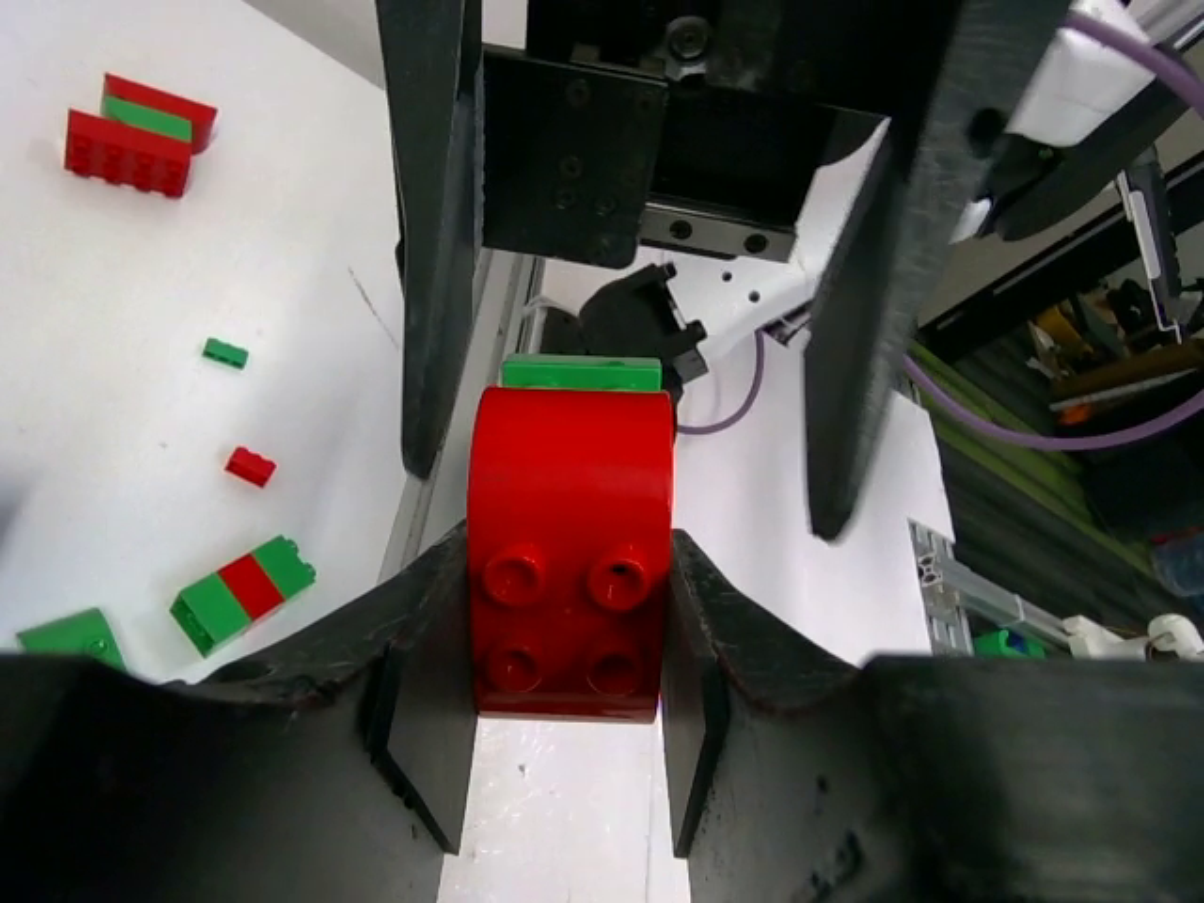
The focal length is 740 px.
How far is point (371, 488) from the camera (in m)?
0.470
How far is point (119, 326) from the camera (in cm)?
42.0
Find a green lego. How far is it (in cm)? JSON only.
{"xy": [153, 121], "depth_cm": 45.5}
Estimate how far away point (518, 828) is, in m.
0.422
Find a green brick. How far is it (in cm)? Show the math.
Location: (523, 371)
Endpoints: (503, 370), (661, 375)
Span in pixels = √((661 − 503)² + (375 − 370)²) = 158 px
Physical span ≈ 3.1 cm
Depth = focal length × physical span / span in pixels = 740 × 3.1 / 158 = 14.5 cm
